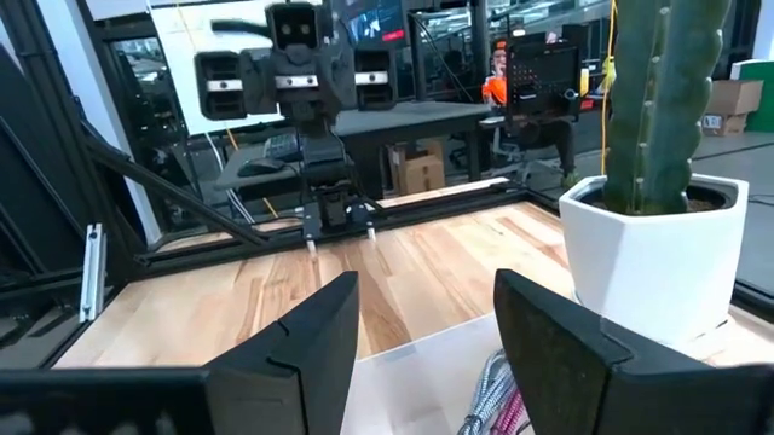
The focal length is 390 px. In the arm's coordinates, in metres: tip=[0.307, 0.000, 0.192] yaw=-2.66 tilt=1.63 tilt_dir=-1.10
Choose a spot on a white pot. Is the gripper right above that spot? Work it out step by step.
White pot: at (654, 264)
Going straight down, the gripper lands: below the image
Gap right in the image ≈ 0.182 m
Gap up in the image ≈ 0.185 m
Image right, in the arm's axes = (cos(yaw), sin(yaw)) = (cos(-2.66), sin(-2.66)) = (-0.886, -0.463)
Image up, in the arm's axes = (-sin(yaw), cos(yaw)) = (0.463, -0.886)
Move = gap right * image right + gap up * image up = 0.182 * (-0.886, -0.463) + 0.185 * (0.463, -0.886) = (-0.076, -0.248) m
New position = tip + move = (0.307, 0.000) + (-0.076, -0.248) = (0.231, -0.248) m
Length of the move = sqrt((-0.076)^2 + (-0.248)^2) = 0.259 m
Lined up (within 0.02 m)? 0.259 >= 0.02, so no
